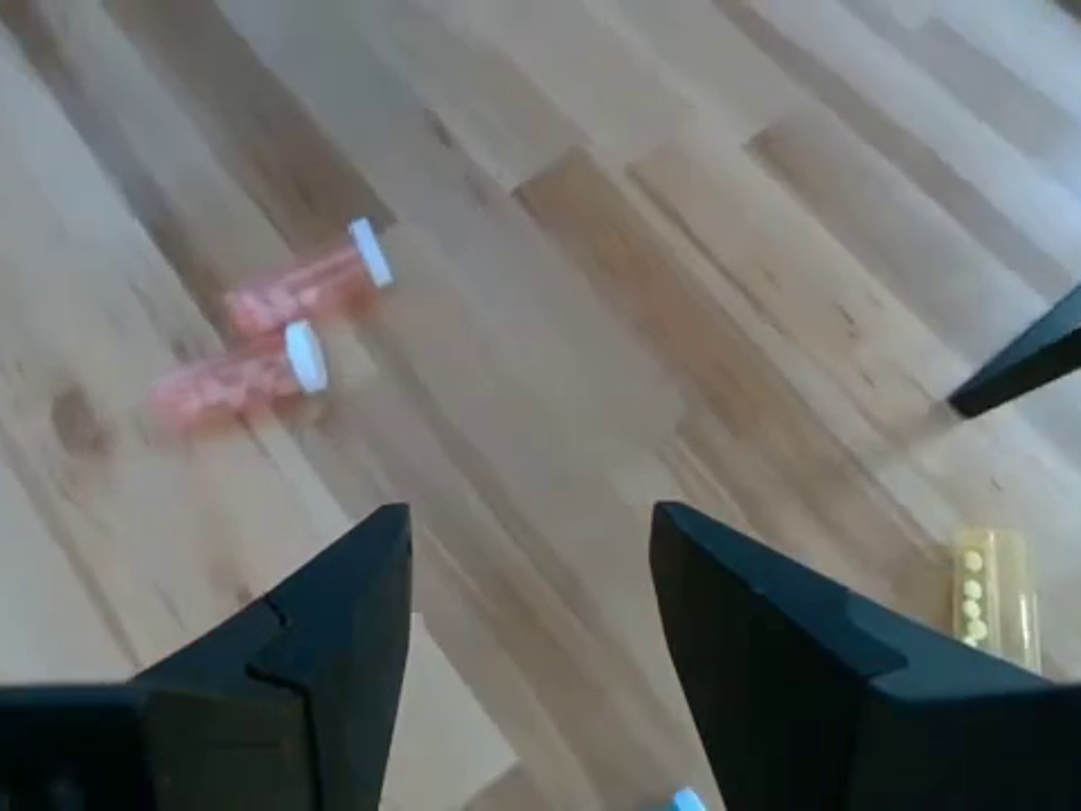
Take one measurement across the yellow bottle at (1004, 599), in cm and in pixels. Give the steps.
Real size ≈ 2.9 cm
Edge pixels: (953, 603), (1036, 597)
Size in pixels = √((1036 - 953)² + (603 - 597)²) = 83 px
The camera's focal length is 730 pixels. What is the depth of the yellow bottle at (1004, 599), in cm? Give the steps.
Distance = focal length · real size / size in pixels = 730 · 2.9 / 83 = 25.5 cm
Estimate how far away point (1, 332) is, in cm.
30.2
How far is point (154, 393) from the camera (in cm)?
29.0
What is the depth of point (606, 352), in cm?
28.6
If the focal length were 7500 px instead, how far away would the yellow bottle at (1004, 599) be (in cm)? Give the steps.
Distance = focal length · real size / size in pixels = 7500 · 2.9 / 83 = 262.0 cm
